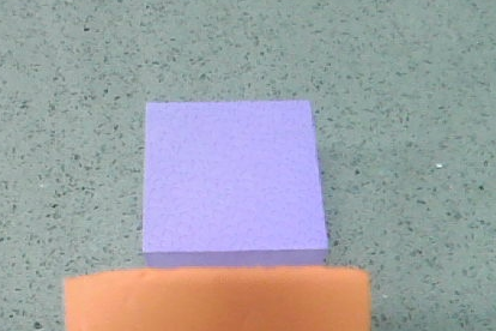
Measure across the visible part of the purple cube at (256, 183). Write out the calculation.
True span ~ 5.9 cm
Opposite edges: (145, 185), (319, 182)
Apparent span = sqrt((319 - 145)**2 + (185 - 182)**2) = 174 px
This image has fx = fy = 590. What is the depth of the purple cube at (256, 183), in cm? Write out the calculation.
Depth = focal length * true span / apparent span = 590 * 5.9 / 174 = 20.0 cm
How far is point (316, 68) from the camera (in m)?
0.300
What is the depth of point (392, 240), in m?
0.257
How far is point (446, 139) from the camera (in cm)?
28.1
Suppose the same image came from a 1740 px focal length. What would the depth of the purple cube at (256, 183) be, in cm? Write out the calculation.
Depth = focal length * true span / apparent span = 1740 * 5.9 / 174 = 59.0 cm
